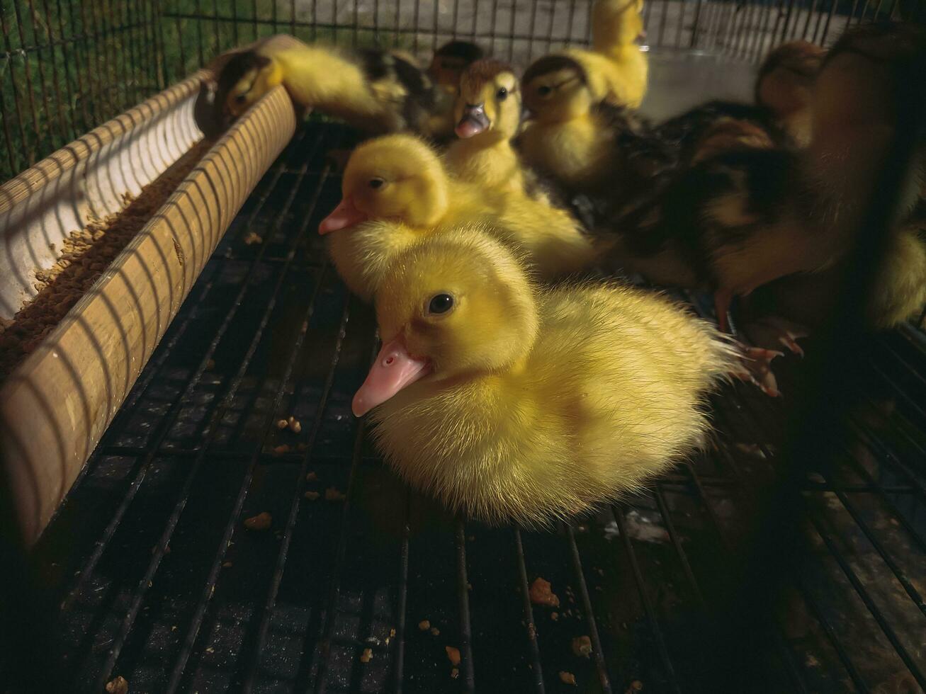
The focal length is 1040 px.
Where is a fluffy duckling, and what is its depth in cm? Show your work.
Location: (531, 382)
Edge pixels: (377, 357), (706, 416)
Size in pixels = √((706 − 377)² + (416 − 357)²) = 334 px
True size ≈ 9.5 cm
Depth = focal length × true size ÷ size in pixels = 1040 × 9.5 ÷ 334 = 29.6 cm
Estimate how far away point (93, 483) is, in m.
0.321
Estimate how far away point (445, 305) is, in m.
0.284
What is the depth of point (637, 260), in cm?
42.7
